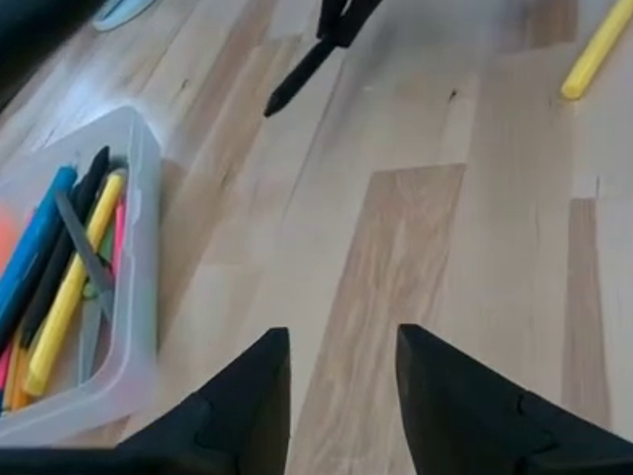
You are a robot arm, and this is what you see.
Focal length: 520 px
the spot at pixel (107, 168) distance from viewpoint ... 346 millimetres
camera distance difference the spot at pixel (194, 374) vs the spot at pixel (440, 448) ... 154 millimetres
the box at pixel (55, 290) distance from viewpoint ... 292 millimetres
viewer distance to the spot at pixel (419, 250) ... 225 millimetres
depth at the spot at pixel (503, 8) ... 302 millimetres
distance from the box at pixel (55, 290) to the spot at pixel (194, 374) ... 114 millimetres
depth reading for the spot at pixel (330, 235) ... 252 millimetres
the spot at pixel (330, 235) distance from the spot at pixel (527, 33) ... 152 millimetres
